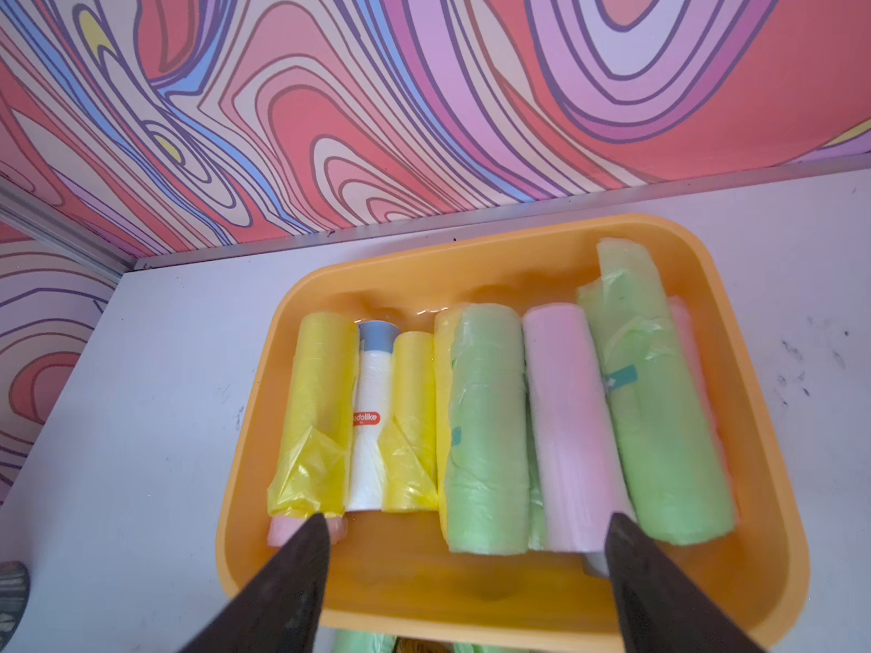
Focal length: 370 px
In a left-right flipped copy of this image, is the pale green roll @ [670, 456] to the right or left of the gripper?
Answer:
left
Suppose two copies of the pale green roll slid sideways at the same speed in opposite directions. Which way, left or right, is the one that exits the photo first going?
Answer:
right
